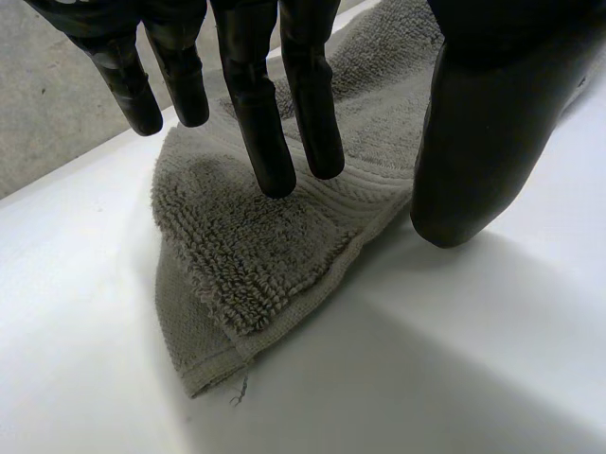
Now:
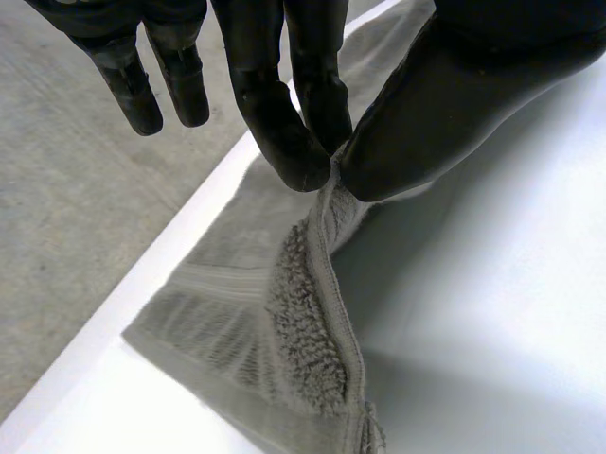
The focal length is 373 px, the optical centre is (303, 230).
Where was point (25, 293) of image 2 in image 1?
[19, 108]
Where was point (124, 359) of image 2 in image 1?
[67, 193]
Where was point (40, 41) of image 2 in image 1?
out of view
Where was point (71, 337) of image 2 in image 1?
[52, 168]
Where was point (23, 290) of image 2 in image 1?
[18, 105]
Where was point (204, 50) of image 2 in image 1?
out of view
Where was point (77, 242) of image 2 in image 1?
[84, 80]
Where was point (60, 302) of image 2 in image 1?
[51, 131]
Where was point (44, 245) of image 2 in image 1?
[50, 69]
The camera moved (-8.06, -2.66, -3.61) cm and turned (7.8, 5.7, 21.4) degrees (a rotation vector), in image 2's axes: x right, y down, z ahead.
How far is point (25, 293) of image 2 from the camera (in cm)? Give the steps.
Match in image 1: (19, 108)
Lens distortion: small
Without the rotation = (19, 108) rotated by (-7.8, -5.7, -21.4) degrees = (-57, 278)
Shift in x = -57 − 25 = -82 px
Pixels from centre = -57 − 303 = -360 px
Depth = (focal length × move right − pixels from centre × move ahead) / shift = (373 × (-8.06) − (-360) × (-3.61)) / (-82) = (-3006.38 − 1299.6) / (-82) = -4305.98 / (-82) = 52.5 cm
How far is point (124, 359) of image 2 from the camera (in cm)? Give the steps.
Match in image 1: (67, 193)
Lens distortion: small
Without the rotation = (67, 193) rotated by (-7.8, -5.7, -21.4) degrees = (22, 345)
Shift in x = 22 − 124 = -102 px
Pixels from centre = 22 − 303 = -281 px
Depth = (focal length × move right − pixels from centre × move ahead) / shift = (373 × (-8.06) − (-281) × (-3.61)) / (-102) = (-3006.38 − 1014.41) / (-102) = -4020.79 / (-102) = 39.4 cm
